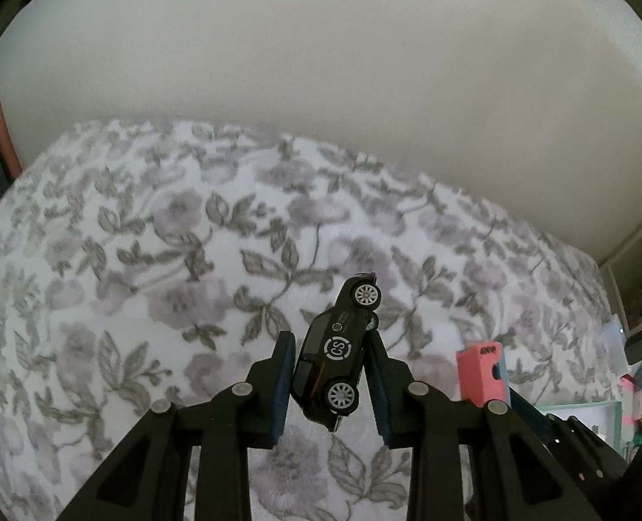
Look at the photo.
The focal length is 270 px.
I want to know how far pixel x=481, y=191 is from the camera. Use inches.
Pixel x=481, y=191 sits about 15.6 inches away.

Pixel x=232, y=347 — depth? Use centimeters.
Its depth is about 19.8 centimeters.

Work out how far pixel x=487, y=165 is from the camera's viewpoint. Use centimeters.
Approximately 35.9 centimeters.

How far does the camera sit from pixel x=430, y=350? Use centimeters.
The depth is 21.9 centimeters.

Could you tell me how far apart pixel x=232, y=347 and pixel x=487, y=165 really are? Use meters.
Around 0.439 meters, point to point.

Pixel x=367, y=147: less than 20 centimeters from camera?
no

